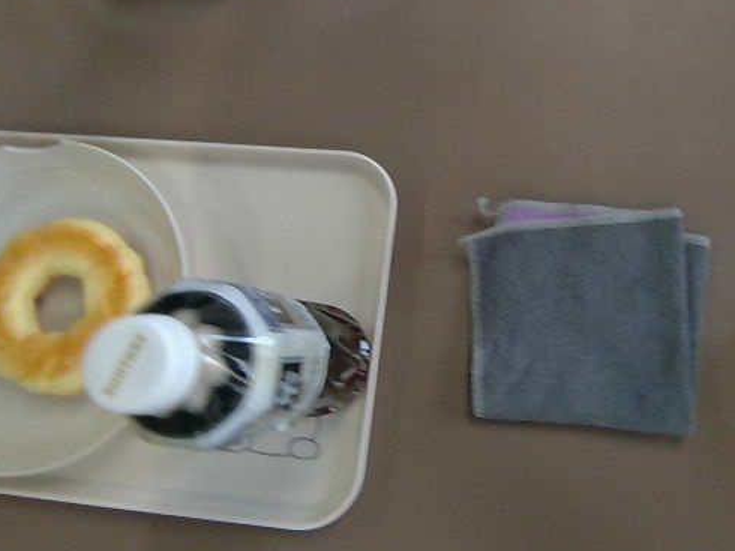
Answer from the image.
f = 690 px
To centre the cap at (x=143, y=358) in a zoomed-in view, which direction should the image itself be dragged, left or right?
Right.

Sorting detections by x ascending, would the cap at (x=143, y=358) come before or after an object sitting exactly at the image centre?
Before.

